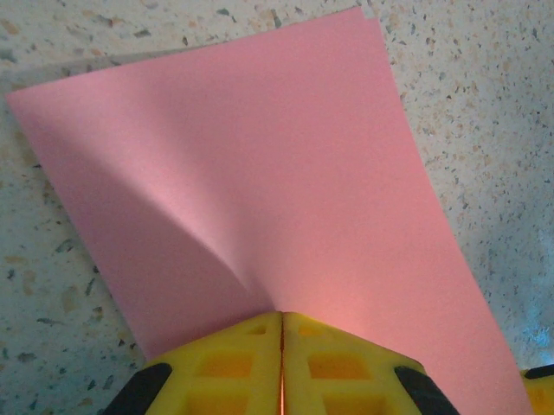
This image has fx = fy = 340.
How much up-down offset separates the sheet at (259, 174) from the TCP's approach line in the tool frame? Up by 0.041 m.
How far must the end effector move forward until its tips are level with the sheet? 0.015 m.
